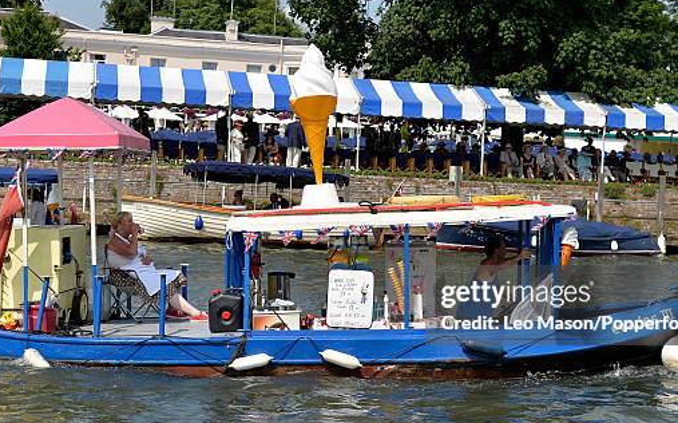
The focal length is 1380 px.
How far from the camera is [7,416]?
15.3 metres

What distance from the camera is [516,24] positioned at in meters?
43.6

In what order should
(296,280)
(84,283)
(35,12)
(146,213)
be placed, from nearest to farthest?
(84,283), (296,280), (146,213), (35,12)

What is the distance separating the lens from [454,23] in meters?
44.0

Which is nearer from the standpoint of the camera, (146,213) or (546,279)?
(546,279)

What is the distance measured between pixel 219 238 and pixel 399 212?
1961cm

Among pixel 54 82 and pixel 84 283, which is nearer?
pixel 84 283

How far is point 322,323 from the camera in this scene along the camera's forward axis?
55.6ft

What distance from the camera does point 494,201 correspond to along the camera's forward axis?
16594mm

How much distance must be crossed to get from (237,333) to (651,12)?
176 ft

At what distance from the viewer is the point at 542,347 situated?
16.6 meters

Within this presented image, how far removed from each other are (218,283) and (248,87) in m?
15.4

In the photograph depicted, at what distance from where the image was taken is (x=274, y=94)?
41480 millimetres

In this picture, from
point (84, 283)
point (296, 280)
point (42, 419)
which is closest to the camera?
point (42, 419)

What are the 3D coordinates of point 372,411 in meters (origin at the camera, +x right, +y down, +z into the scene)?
(0.38, 2.27, 15.58)

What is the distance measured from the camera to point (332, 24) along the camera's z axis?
46.7m

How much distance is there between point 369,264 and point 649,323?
3481 millimetres

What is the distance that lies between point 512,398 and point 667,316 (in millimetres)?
2204

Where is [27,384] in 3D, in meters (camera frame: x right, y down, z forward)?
(-3.72, 2.07, 16.48)

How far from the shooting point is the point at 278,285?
56.8 feet

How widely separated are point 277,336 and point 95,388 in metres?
2.24

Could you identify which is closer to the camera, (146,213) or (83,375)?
(83,375)

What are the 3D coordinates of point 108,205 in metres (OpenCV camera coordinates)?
(-6.35, -0.17, 38.09)
